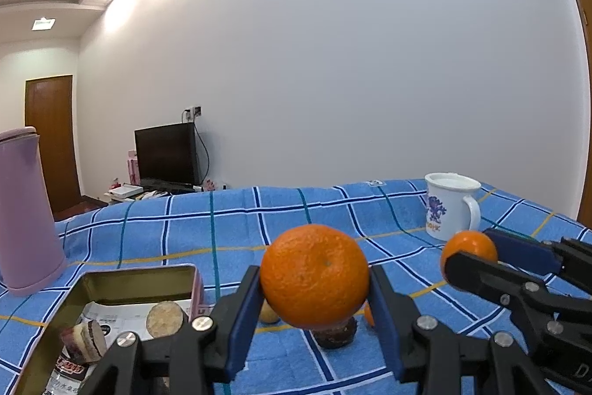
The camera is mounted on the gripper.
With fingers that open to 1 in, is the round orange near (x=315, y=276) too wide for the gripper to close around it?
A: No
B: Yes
B
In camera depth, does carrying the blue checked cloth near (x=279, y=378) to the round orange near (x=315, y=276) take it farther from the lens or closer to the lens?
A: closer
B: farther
A
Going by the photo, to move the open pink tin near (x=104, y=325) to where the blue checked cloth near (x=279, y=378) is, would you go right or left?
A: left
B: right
B
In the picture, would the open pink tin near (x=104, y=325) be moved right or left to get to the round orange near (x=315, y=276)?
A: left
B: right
B
